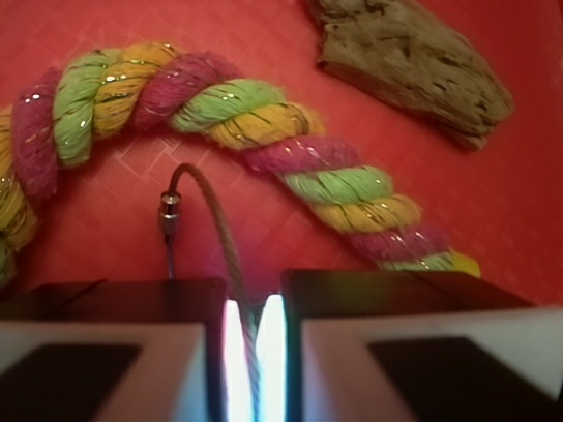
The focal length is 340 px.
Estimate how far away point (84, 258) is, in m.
0.077
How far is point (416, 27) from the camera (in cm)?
7.8
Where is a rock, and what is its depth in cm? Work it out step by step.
Location: (386, 44)
Edges: (376, 96), (430, 14)
Span in pixels = √((430 − 376)² + (96 − 14)²) = 98 px
Actual span ≈ 2.3 cm
Depth = focal length × actual span ÷ span in pixels = 340 × 2.3 ÷ 98 = 8.0 cm
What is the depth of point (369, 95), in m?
0.092
